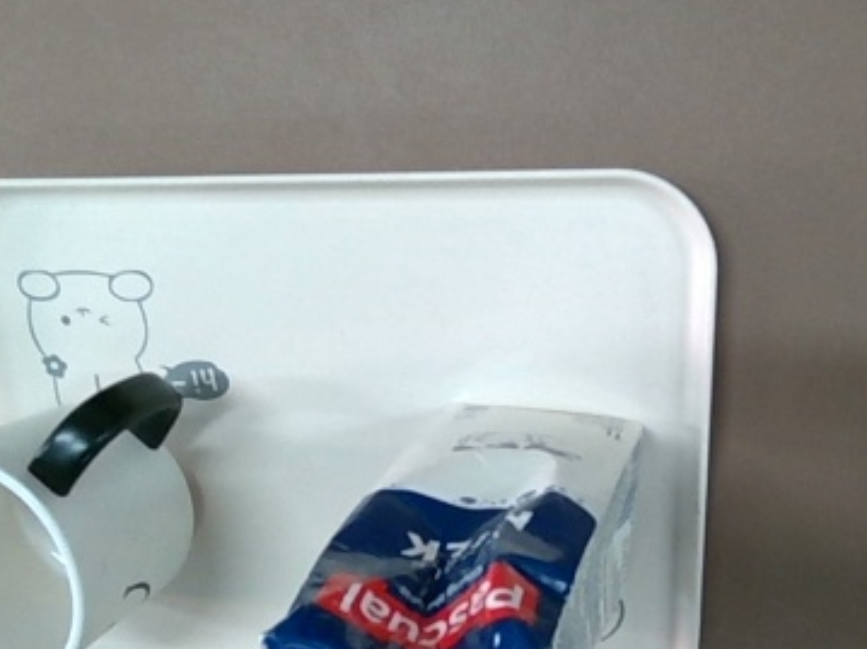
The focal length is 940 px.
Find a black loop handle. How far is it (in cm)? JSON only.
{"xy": [141, 406], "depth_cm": 32.6}
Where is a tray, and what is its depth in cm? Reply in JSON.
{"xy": [324, 310], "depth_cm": 35.5}
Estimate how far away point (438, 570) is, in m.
0.219
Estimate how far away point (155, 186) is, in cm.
35.2
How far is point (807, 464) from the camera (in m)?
0.339
